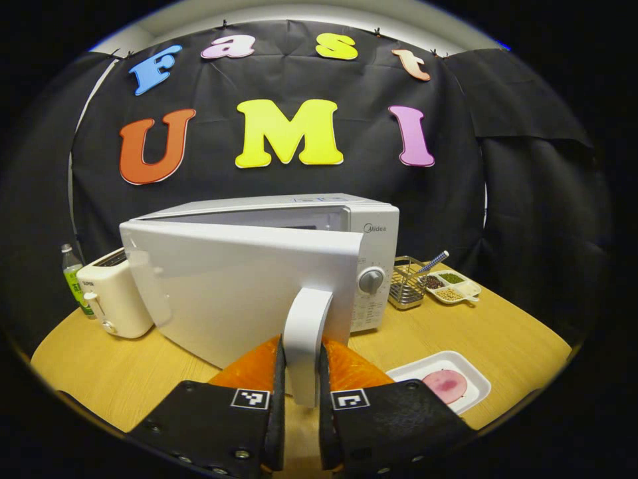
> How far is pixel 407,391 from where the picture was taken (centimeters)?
The depth is 6.2 cm.
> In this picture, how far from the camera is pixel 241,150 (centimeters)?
Its depth is about 57.8 cm.
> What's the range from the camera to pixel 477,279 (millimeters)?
Roughly 802 mm from the viewpoint.
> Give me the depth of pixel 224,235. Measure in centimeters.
Looks like 13.4 cm.
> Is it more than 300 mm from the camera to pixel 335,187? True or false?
True.
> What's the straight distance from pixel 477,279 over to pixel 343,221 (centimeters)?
My estimate is 94.3 cm.
